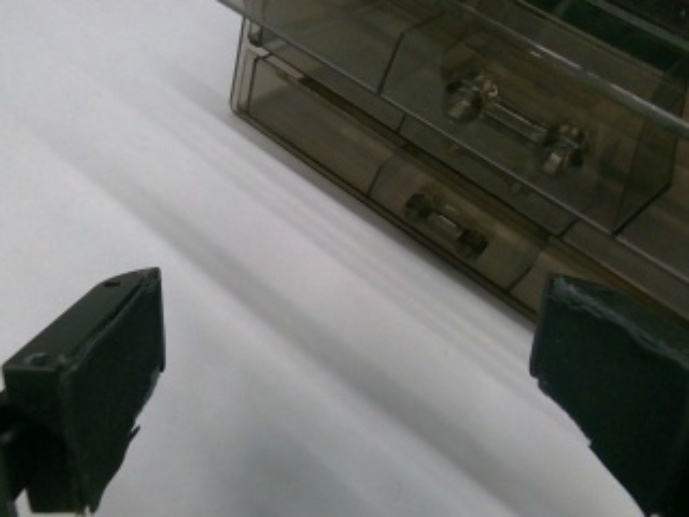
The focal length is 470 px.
[INFO] estimated 3D distance, point (x=274, y=253) to point (x=263, y=345): 4.0 cm
[INFO] distance from point (x=687, y=365) to point (x=479, y=434): 10.0 cm
[INFO] depth difference (point (x=263, y=345) farther than point (x=687, y=365)): 8.5 cm
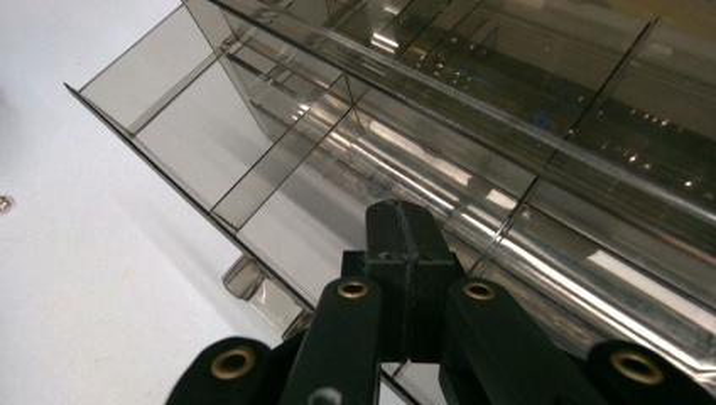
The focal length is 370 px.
[INFO] estimated 3D distance, point (x=230, y=124) to point (x=63, y=235): 12.4 cm
[INFO] distance from point (x=210, y=252) to point (x=444, y=260): 16.3 cm
[INFO] depth difference (point (x=63, y=235) farther than point (x=223, y=314)): 4.0 cm
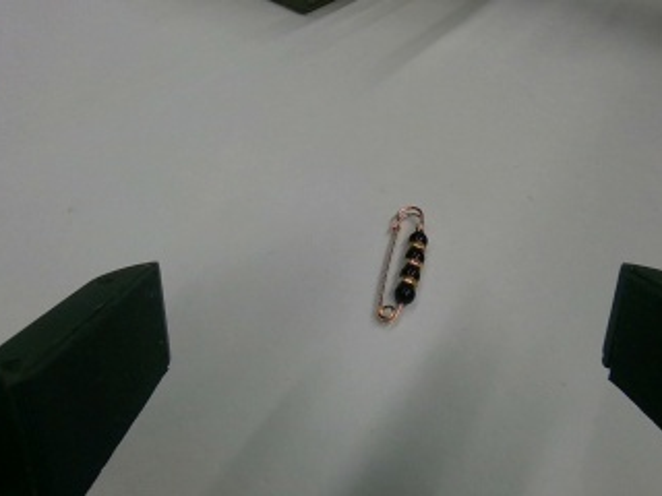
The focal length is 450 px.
[INFO] estimated 3D distance, point (x=410, y=27) to point (x=619, y=261): 20.3 cm
[INFO] distance from point (x=292, y=445) to point (x=658, y=85): 32.2 cm
[INFO] depth difference (point (x=185, y=71) farther than point (x=524, y=401)): 9.7 cm
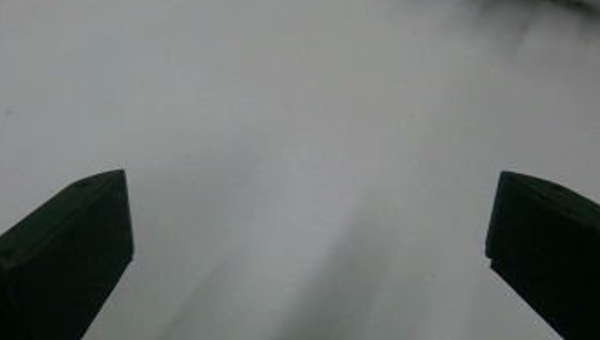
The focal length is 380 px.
[INFO] estimated 3D distance, point (x=108, y=153) to point (x=550, y=70): 29.3 cm
[INFO] distance from point (x=590, y=170) to point (x=26, y=59): 30.2 cm
